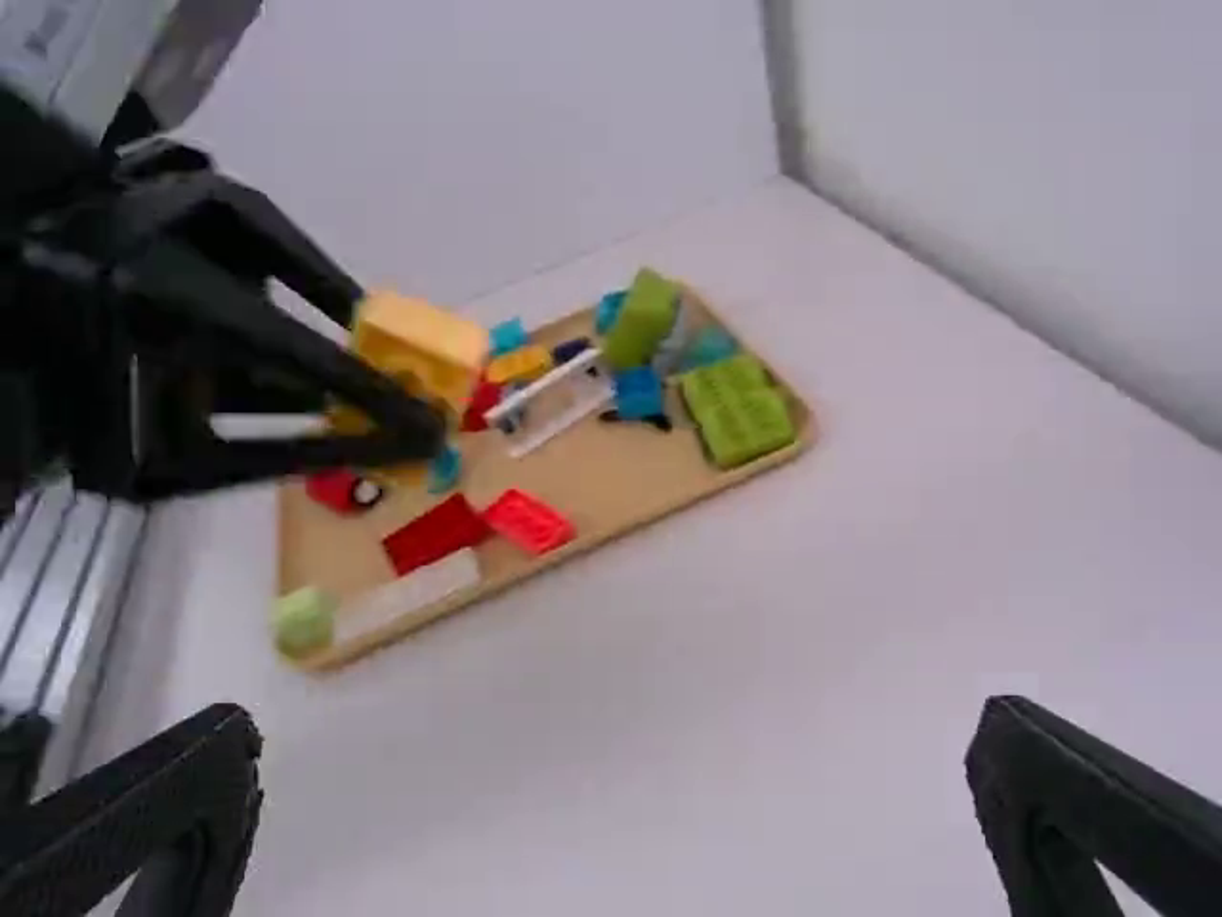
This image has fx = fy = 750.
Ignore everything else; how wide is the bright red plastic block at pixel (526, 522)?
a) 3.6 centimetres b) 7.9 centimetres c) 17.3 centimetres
a
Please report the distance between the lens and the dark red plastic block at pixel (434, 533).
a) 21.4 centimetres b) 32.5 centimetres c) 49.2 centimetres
c
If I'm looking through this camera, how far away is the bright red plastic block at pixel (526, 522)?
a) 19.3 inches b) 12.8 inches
a
